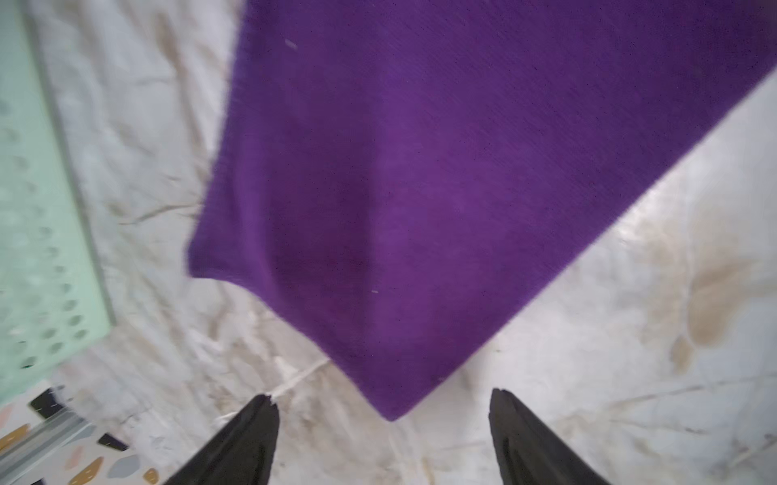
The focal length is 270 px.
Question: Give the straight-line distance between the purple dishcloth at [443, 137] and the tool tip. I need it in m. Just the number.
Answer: 0.092

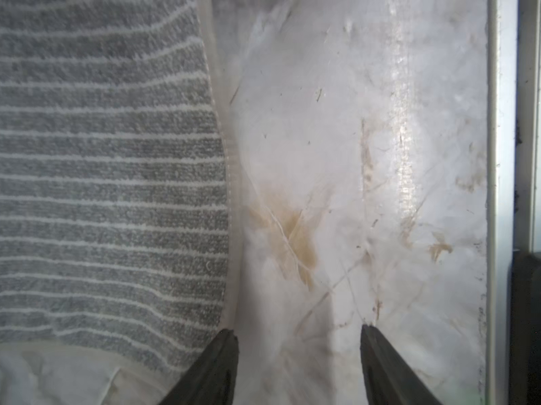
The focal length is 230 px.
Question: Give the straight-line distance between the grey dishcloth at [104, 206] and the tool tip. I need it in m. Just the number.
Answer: 0.131

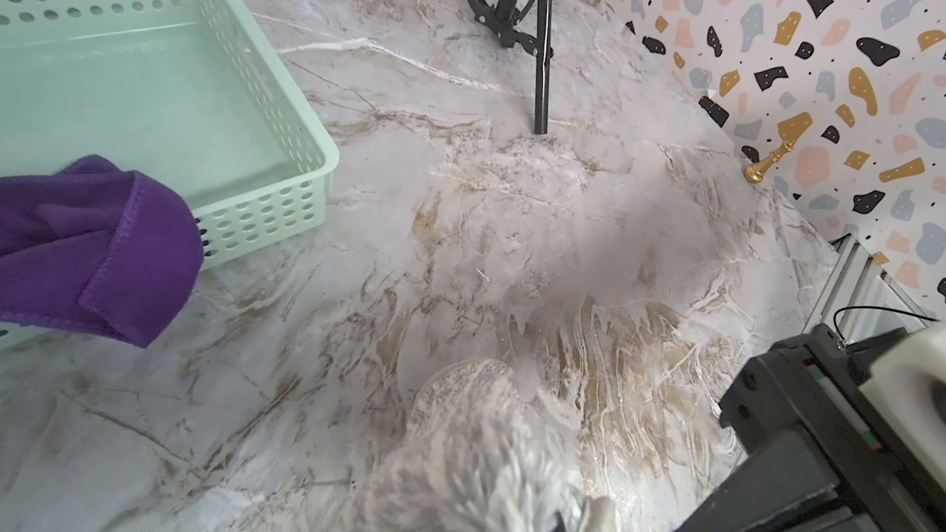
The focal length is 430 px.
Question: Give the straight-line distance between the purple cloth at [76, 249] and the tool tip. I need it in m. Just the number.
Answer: 0.306

